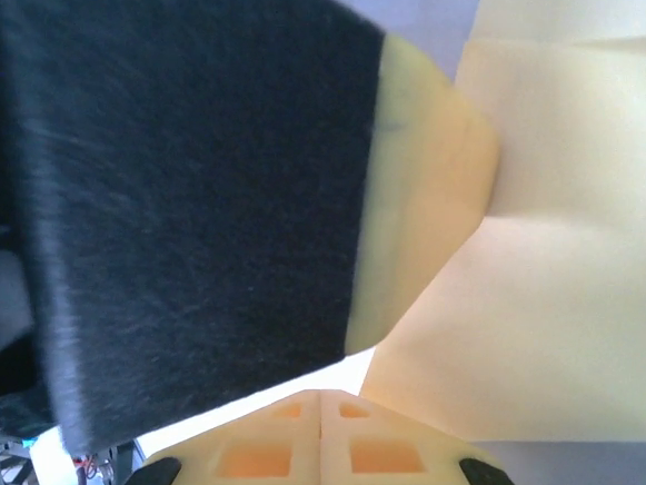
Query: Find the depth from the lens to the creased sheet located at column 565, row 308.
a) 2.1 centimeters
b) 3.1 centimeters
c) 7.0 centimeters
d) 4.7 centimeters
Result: c)
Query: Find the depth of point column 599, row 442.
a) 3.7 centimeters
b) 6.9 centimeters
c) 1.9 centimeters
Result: b)
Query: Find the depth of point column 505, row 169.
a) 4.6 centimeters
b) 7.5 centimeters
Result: b)
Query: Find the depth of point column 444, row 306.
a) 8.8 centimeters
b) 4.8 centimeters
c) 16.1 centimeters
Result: a)
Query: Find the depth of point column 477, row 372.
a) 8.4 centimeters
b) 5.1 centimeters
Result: a)
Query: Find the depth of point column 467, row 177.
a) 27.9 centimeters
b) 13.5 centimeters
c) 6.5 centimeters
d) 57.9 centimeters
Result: c)
